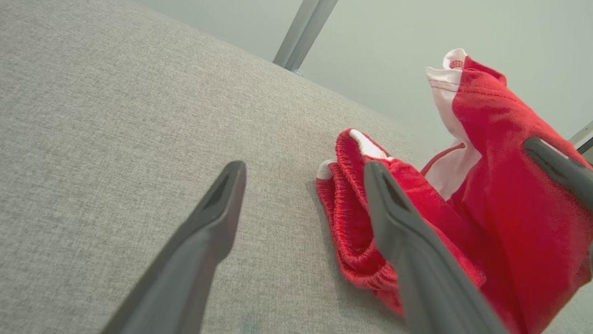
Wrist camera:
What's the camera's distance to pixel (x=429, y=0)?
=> 65.5 centimetres.
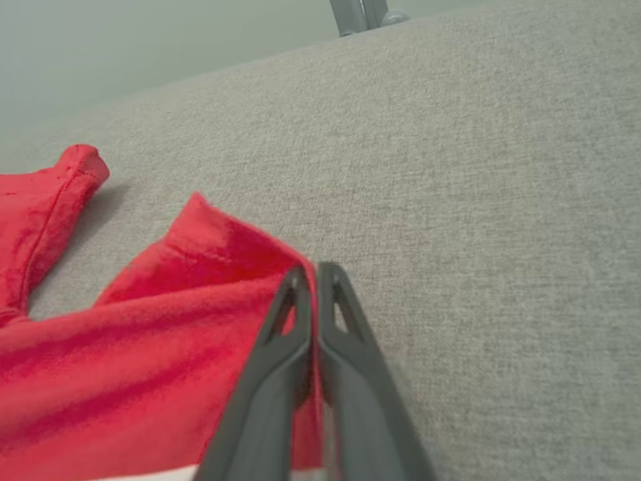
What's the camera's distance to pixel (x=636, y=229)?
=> 13.1 centimetres.
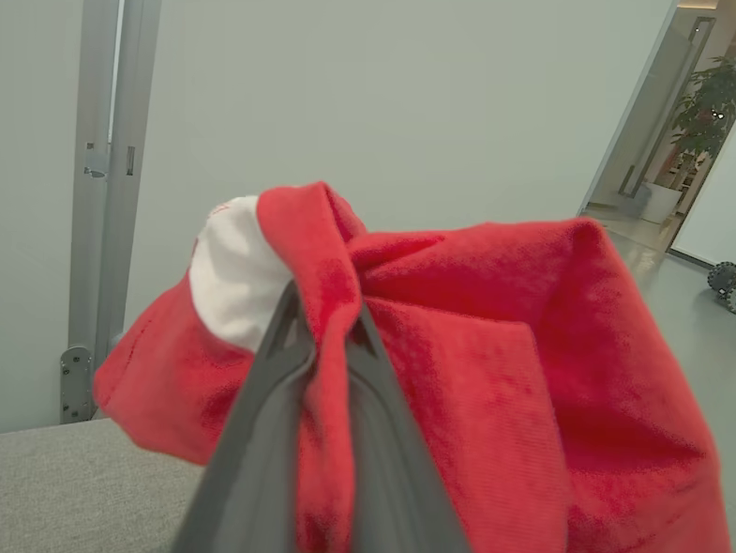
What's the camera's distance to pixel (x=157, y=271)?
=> 57.1 centimetres.
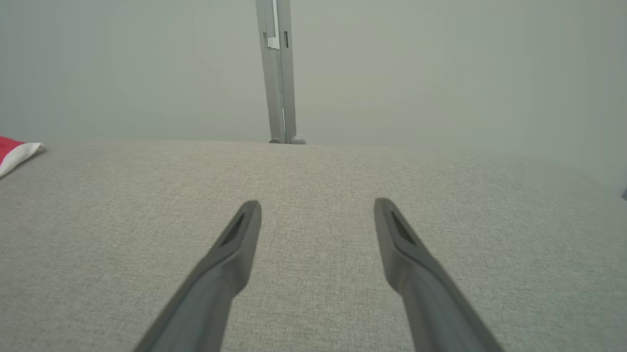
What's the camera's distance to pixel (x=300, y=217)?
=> 28.2 centimetres.
